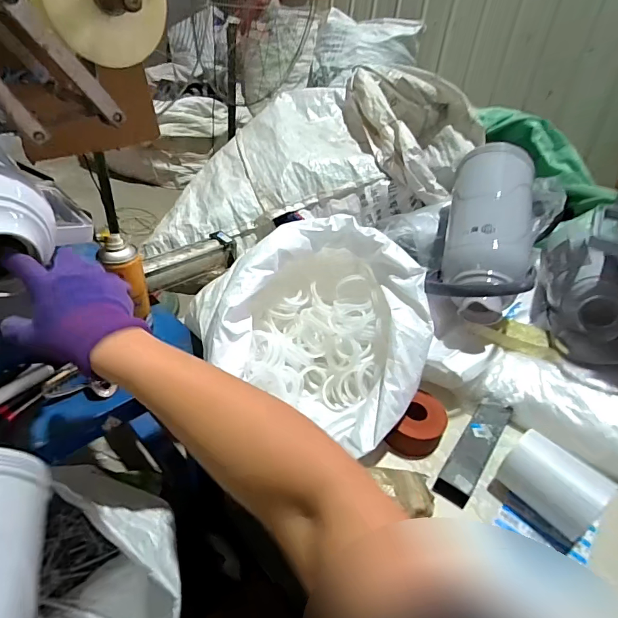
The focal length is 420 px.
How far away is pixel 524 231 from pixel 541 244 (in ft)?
1.174

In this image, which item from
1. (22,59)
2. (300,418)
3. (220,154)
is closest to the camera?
(300,418)

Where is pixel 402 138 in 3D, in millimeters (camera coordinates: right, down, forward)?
(212, -387, 933)

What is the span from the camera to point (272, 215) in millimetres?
957

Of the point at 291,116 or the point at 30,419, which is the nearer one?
the point at 30,419

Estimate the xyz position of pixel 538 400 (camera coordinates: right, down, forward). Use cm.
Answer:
(36.7, 14.6, 67.8)

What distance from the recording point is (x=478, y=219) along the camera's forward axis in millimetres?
736

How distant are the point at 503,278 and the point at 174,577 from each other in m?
0.727

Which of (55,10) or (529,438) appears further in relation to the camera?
(529,438)

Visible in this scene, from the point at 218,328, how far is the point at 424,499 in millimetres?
354

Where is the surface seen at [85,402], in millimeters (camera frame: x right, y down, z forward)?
(-319, 133, 590)

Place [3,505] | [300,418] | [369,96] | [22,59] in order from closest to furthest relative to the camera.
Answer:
[300,418] → [3,505] → [22,59] → [369,96]

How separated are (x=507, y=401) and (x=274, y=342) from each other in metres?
0.393

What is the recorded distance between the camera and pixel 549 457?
557 millimetres

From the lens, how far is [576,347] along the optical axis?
764 millimetres

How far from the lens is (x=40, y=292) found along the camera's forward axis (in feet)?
1.267

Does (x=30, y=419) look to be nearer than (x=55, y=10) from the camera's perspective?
No

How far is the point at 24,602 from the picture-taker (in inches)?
14.18

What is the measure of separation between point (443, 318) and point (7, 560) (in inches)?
27.12

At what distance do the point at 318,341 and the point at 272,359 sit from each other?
0.343ft

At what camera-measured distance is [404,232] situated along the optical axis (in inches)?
33.83

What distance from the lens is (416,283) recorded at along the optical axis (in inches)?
25.69

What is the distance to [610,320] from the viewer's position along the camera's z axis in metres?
0.698
